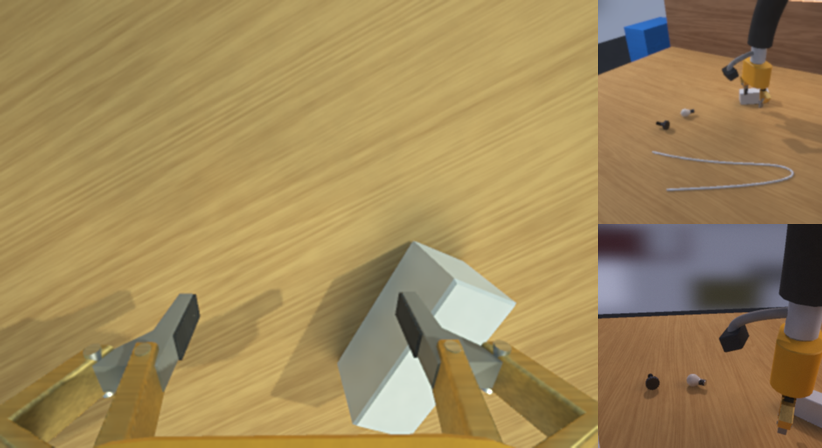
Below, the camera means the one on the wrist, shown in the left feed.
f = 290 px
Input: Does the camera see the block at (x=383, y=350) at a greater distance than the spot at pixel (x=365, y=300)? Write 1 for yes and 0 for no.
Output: 0
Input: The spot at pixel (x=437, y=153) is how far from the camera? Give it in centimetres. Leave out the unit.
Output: 14.8
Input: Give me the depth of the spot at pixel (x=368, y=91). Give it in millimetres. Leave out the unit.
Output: 135
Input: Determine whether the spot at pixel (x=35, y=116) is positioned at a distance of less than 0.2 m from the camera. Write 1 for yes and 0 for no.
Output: 1
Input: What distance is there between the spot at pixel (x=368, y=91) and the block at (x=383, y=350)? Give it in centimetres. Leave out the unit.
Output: 12.8
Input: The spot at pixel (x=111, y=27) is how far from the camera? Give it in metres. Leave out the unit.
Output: 0.119
